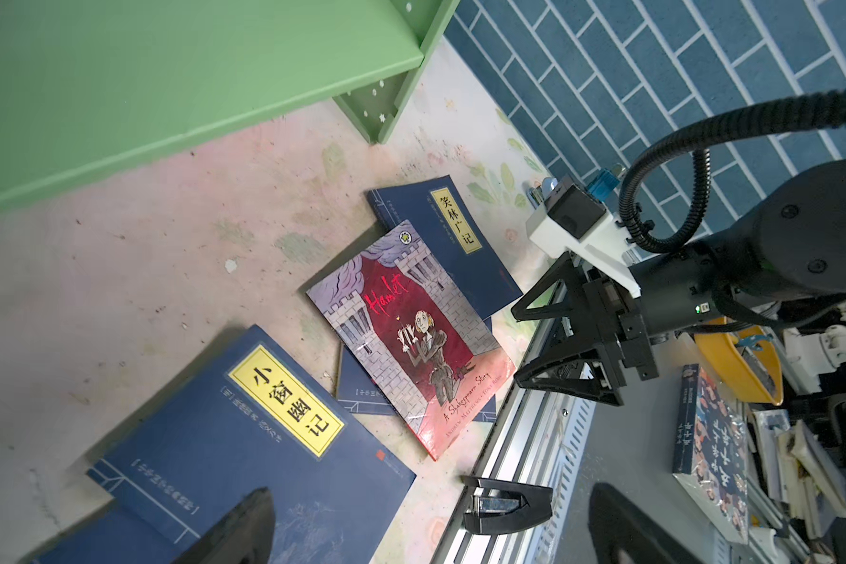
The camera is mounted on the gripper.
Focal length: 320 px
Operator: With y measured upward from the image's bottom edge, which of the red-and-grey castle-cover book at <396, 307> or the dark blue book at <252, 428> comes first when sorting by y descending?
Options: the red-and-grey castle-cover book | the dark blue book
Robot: the red-and-grey castle-cover book
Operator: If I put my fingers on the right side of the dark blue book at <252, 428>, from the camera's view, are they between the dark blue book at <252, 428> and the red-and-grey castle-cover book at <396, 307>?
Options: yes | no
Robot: yes
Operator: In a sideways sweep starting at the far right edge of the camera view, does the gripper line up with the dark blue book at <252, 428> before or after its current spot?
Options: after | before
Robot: after
